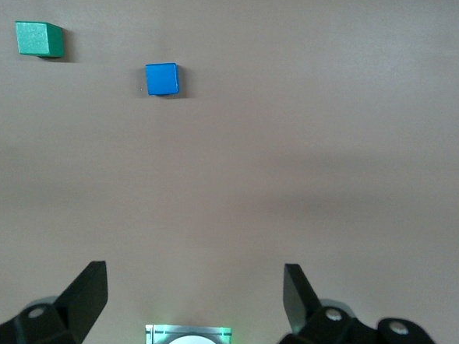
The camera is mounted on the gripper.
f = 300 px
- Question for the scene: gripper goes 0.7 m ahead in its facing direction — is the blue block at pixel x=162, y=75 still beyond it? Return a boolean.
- False
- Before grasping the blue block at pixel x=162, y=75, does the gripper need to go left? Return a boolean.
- True
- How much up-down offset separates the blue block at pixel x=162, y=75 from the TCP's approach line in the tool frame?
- 0.159 m up.
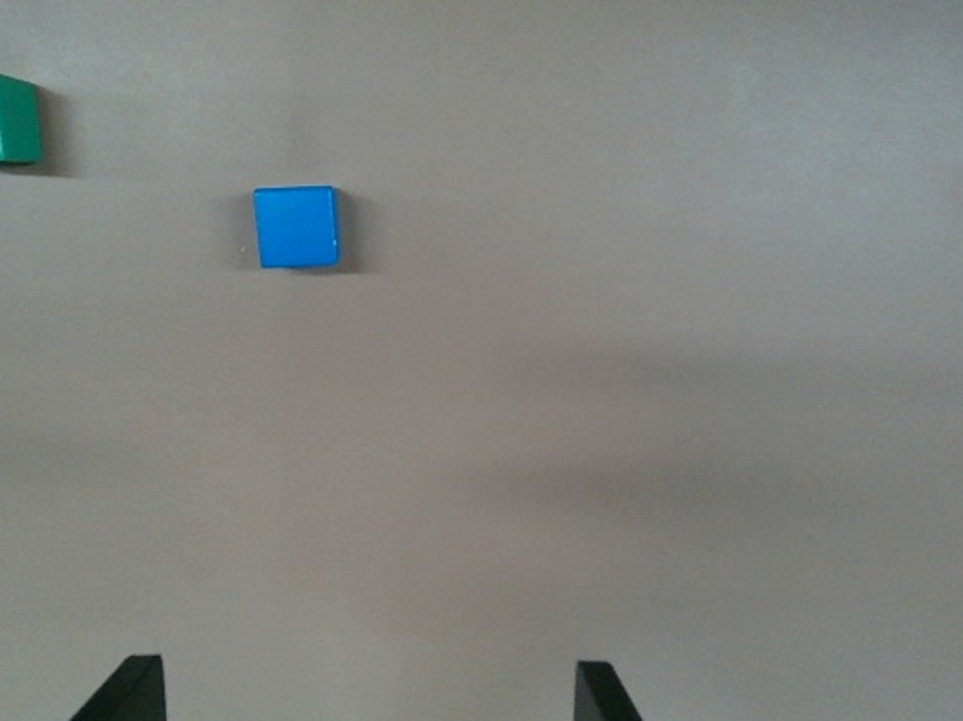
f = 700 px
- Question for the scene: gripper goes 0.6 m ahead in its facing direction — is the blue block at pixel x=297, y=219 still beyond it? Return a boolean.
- False
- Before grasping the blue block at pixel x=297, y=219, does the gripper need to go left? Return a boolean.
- True
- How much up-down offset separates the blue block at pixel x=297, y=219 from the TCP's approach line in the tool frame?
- 0.155 m up.
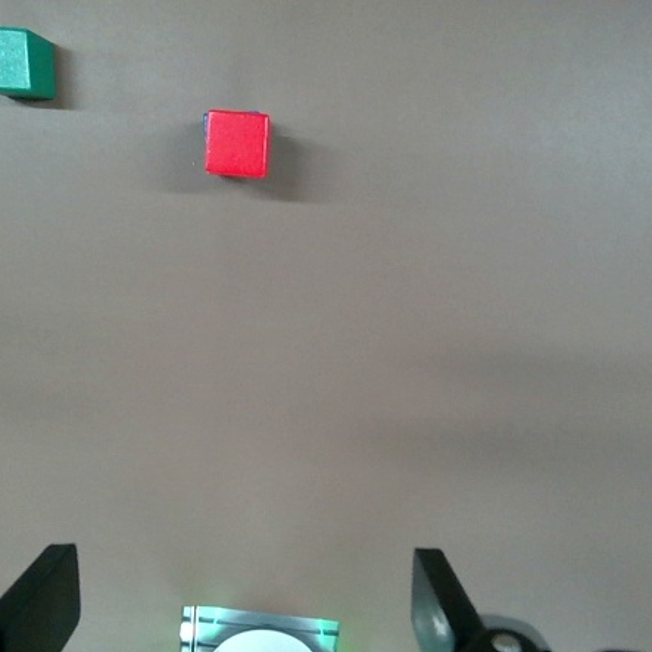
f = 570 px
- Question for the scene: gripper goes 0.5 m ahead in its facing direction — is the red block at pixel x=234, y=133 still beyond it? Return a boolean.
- False
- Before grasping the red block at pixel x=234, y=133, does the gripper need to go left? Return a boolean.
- True
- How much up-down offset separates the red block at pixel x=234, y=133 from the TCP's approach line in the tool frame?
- 0.203 m up.
